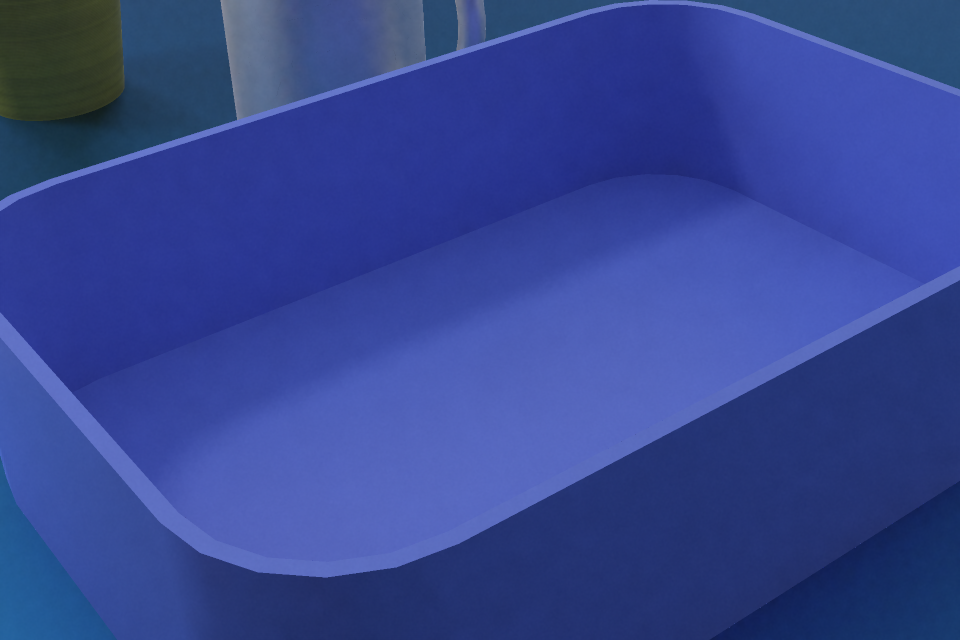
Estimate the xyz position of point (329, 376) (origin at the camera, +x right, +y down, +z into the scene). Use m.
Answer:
(-0.045, 0.017, 0.420)

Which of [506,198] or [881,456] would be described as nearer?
[881,456]

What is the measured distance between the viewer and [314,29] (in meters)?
0.514

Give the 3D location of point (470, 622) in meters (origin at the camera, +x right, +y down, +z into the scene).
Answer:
(-0.002, 0.058, 0.271)

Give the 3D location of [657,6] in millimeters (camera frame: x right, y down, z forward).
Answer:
(61, -108, 487)

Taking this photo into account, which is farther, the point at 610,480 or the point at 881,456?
the point at 881,456

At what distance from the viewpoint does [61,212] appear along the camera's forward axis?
0.392 metres

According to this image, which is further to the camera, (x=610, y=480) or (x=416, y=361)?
(x=416, y=361)

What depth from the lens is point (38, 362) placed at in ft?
1.031

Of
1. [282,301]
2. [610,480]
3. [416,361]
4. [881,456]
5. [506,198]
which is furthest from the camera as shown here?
[506,198]

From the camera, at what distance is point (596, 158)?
51.2cm

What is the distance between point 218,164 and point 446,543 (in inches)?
7.60

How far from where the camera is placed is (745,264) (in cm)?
46.6

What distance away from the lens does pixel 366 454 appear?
38.8 centimetres

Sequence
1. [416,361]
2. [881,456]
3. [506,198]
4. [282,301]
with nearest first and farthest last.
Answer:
[881,456], [416,361], [282,301], [506,198]

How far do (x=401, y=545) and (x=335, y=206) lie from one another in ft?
0.440

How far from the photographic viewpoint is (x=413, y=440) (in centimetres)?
39.2

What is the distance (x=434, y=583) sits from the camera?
0.261 metres

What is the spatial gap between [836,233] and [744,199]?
40 mm

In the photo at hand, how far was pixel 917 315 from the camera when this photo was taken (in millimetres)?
325

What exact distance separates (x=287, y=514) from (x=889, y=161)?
219 mm

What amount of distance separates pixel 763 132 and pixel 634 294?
8.2 centimetres

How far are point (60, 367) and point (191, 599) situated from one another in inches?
6.26
